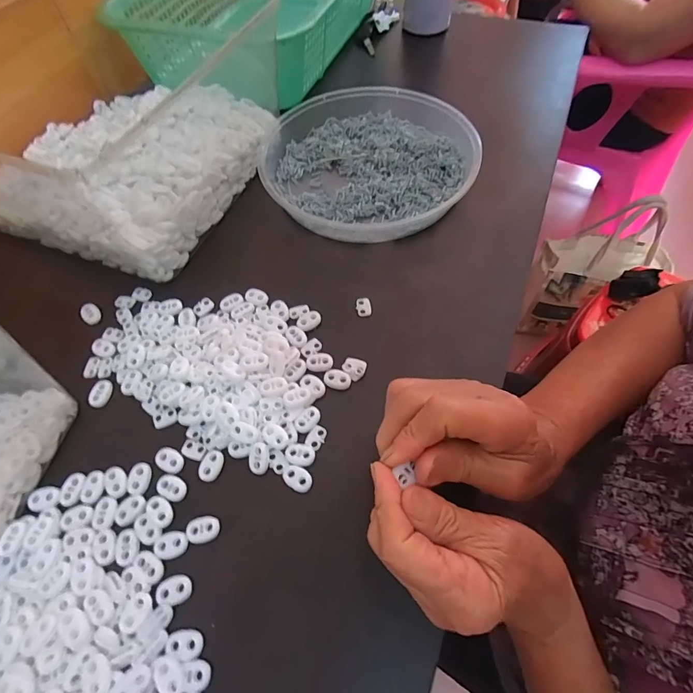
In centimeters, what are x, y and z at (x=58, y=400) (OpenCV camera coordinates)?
(-22.7, 4.3, 31.6)

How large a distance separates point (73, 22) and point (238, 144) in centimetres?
31.0

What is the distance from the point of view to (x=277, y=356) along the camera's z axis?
0.331 metres

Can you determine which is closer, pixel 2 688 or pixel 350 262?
pixel 2 688

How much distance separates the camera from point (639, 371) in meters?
0.292

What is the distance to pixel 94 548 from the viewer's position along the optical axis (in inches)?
10.91

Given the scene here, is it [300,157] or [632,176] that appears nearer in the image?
[300,157]

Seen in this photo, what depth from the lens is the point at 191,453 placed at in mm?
312

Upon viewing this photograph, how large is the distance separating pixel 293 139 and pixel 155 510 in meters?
0.430

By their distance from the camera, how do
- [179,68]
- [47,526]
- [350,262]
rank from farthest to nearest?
[179,68] > [350,262] > [47,526]

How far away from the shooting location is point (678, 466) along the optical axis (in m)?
0.238

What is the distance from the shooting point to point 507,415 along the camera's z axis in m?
0.214

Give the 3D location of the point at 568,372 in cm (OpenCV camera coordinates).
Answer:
(16.8, 1.9, 30.5)

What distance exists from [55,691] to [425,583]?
226 mm

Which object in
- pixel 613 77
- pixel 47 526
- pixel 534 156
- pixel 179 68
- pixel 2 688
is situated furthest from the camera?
pixel 613 77

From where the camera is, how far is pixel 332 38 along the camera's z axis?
561 mm

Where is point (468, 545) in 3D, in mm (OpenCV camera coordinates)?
(62, 101, 205)

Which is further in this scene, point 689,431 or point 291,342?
point 291,342

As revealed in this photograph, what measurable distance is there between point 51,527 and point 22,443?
0.066m

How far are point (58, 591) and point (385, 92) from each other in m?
0.575

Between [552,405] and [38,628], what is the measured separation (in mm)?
357

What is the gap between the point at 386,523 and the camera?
0.678 feet

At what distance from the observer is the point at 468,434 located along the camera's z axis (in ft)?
0.702
